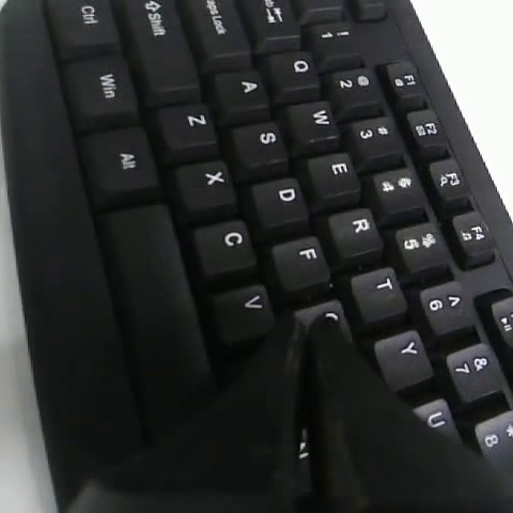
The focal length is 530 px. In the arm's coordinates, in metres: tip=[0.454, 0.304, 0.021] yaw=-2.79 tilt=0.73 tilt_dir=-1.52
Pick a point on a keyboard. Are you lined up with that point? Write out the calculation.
Keyboard: at (228, 166)
Going straight down, the gripper lands at: (289, 386)
Offset right in the picture ≈ -0.018 m
Offset up in the picture ≈ 0.061 m
Picture right, in the arm's axes = (cos(yaw), sin(yaw)) = (cos(-2.79), sin(-2.79)) = (-0.939, -0.344)
Picture up, in the arm's axes = (-sin(yaw), cos(yaw)) = (0.344, -0.939)
Move = offset right × picture right + offset up × picture up = -0.018 × (-0.939, -0.344) + 0.061 × (0.344, -0.939) = (0.038, -0.051) m
New position = tip + move = (0.454, 0.304) + (0.038, -0.051) = (0.492, 0.253) m
Length of the move = √(0.038² + (-0.051)²) = 0.064 m
Lined up (within 0.02 m)? 0.064 ≥ 0.02, so no
